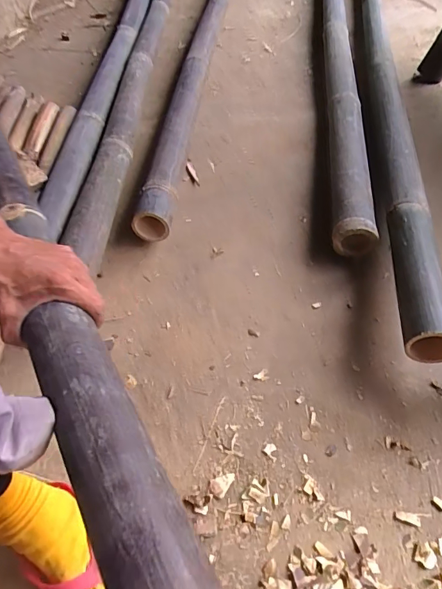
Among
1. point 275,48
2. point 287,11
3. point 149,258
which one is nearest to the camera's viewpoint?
point 149,258

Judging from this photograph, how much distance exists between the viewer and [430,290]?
0.520 m

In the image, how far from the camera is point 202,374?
23.60 inches

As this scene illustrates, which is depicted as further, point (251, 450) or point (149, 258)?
point (149, 258)

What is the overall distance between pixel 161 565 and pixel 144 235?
0.543 meters

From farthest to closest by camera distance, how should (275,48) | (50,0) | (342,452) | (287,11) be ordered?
(50,0) → (287,11) → (275,48) → (342,452)

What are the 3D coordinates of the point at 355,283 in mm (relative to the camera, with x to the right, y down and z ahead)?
(213, -17, 660)

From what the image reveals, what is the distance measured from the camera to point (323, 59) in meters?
0.972

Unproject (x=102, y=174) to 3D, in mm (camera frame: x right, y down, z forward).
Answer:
(-214, -218, 761)

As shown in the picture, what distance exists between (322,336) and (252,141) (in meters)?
0.488

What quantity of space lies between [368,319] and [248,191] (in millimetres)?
359

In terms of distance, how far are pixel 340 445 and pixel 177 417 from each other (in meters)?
0.213

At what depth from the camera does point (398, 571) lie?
1.481 feet

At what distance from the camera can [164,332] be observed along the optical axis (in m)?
0.643

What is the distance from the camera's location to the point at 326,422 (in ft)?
1.797

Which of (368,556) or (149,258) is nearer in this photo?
(368,556)

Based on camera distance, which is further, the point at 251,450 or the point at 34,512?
the point at 251,450

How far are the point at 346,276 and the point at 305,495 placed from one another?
328 millimetres

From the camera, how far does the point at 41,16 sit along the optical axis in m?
1.578

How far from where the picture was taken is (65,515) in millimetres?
460

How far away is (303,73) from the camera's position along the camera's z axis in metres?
1.038

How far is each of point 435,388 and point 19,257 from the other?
0.524m

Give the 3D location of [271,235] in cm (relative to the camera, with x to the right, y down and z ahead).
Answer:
(9.0, -10.4, 74.1)
